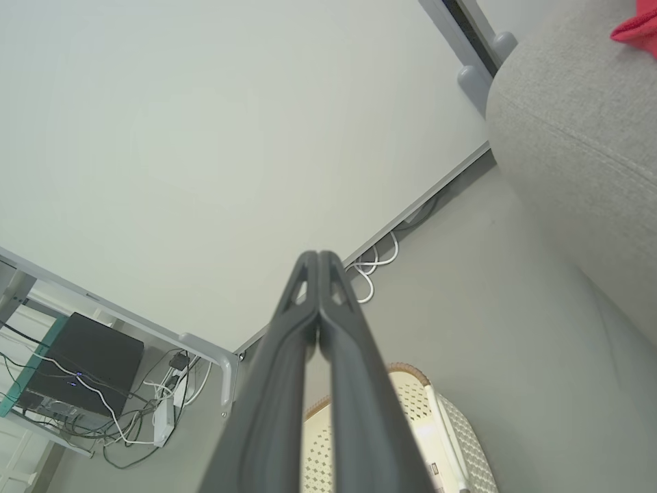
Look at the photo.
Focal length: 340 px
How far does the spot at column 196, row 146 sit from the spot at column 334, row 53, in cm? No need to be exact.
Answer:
32
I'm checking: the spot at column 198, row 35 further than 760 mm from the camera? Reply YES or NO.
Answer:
NO
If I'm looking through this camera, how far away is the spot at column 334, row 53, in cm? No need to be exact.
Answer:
59
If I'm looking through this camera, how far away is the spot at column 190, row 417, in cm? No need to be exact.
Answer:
118
